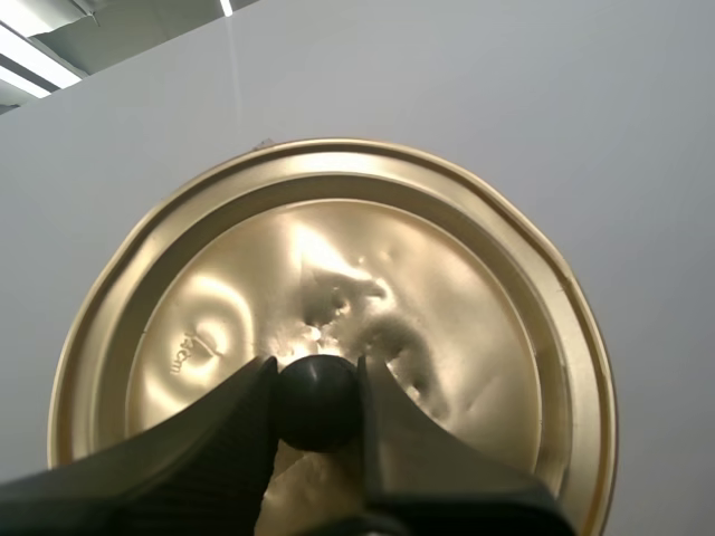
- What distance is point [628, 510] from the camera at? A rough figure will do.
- I'd estimate 0.36 meters.
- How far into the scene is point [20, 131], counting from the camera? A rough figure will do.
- Its depth is about 0.42 meters.
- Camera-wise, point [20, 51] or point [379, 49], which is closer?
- Point [379, 49] is nearer the lens.
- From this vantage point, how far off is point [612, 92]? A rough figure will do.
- 0.38 meters.
